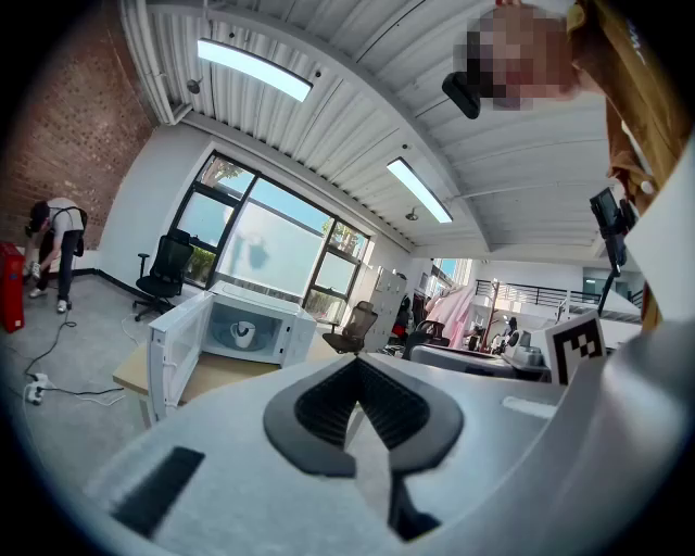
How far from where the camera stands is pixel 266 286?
2.641m

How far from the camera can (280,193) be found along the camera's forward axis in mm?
2583

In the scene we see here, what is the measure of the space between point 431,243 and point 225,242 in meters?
4.058

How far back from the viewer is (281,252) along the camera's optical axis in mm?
2720

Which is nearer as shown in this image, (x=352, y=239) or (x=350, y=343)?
(x=350, y=343)

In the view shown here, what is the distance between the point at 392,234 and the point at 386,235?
171 mm

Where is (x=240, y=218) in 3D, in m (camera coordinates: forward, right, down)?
(2.302, -1.770, -0.953)

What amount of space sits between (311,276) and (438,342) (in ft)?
7.749

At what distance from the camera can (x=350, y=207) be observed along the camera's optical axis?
2.903m

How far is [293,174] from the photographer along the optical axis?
234.8 centimetres

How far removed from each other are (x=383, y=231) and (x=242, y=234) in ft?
8.788

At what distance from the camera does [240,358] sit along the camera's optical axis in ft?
1.800

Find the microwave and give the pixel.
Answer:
(261,325)

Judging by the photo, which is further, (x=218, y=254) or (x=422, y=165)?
(x=218, y=254)

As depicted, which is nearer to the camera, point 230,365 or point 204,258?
point 230,365

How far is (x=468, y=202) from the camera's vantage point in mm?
1708

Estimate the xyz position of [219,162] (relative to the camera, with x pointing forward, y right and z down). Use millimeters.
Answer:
(1950, -2134, -1900)

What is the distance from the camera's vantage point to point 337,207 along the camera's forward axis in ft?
9.441
